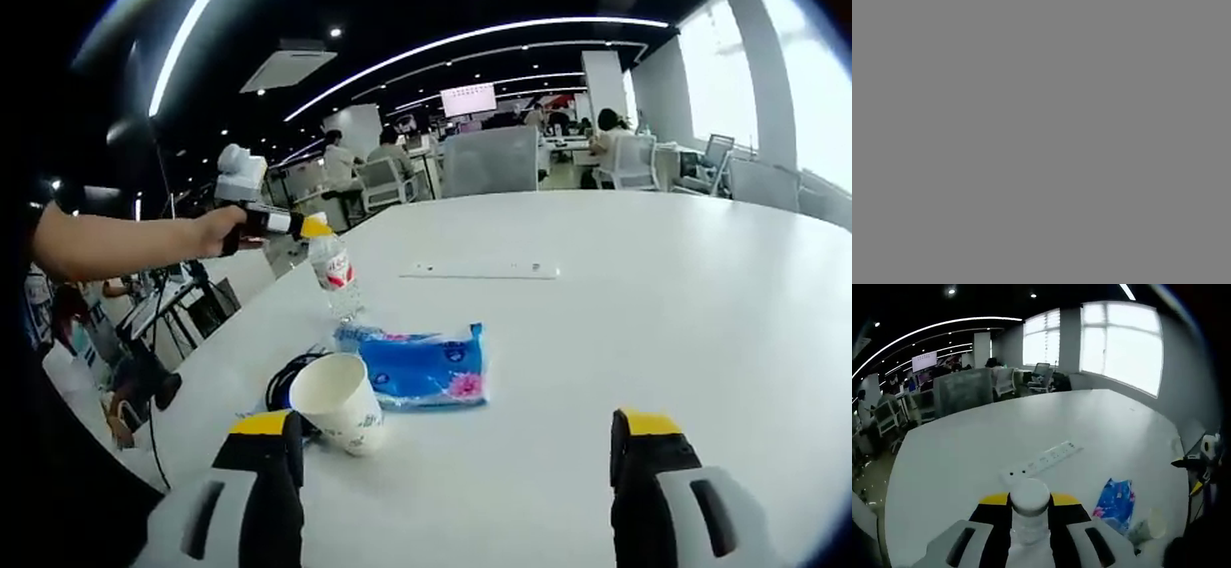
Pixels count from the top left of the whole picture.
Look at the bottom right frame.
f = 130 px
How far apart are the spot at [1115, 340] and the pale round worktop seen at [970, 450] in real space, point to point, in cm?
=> 257.5 centimeters
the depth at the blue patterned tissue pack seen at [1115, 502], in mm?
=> 216 millimeters
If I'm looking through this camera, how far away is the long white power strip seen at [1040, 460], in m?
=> 0.359 meters
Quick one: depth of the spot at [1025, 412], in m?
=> 0.608 meters
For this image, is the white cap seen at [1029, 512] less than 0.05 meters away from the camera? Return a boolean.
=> false
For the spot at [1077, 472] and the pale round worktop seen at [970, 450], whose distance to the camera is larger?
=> the pale round worktop seen at [970, 450]
